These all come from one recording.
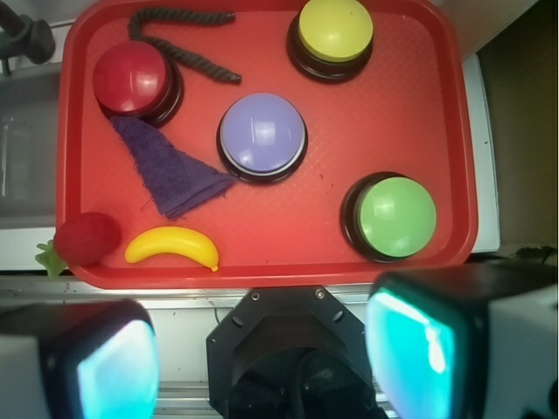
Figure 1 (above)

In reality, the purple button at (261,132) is 0.079 meters wide.
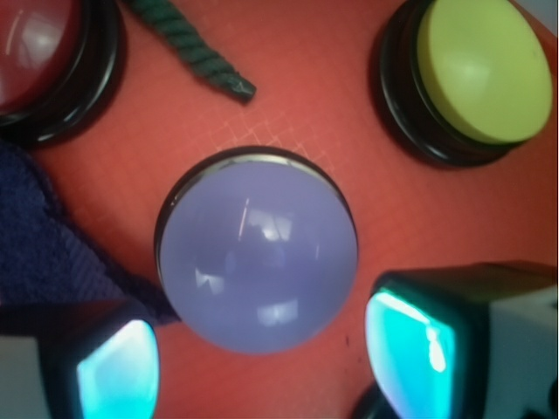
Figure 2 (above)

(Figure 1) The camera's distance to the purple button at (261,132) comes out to 0.250 meters.
